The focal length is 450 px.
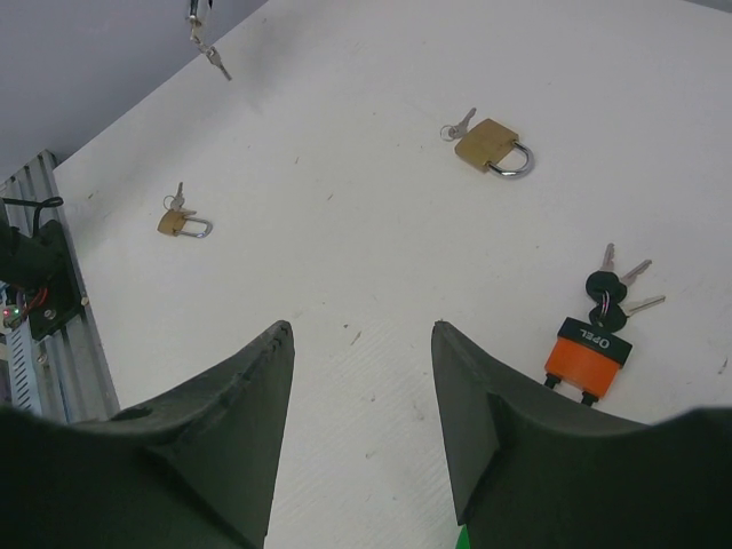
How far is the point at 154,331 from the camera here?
47.8 centimetres

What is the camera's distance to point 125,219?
1.945ft

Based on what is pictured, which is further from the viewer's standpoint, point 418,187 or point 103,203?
point 103,203

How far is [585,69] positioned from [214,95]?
1.648 ft

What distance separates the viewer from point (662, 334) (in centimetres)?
31.1

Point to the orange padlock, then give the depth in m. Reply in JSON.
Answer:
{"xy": [589, 349], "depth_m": 0.302}

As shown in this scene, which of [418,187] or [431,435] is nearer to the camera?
[431,435]

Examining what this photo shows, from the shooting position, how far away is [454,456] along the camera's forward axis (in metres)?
0.113

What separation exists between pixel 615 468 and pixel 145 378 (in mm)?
485

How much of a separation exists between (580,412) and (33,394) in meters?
0.605

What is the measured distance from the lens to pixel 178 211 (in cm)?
55.2

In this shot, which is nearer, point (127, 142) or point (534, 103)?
point (534, 103)

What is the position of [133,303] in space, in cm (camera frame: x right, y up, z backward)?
(-27.0, -3.0, -51.0)

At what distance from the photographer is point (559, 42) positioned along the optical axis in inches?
18.65

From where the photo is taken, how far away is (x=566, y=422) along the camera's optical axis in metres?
0.067

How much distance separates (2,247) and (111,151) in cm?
24.0

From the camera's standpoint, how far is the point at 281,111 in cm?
58.4

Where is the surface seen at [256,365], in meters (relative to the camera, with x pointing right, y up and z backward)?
(-0.025, -0.020, -0.101)
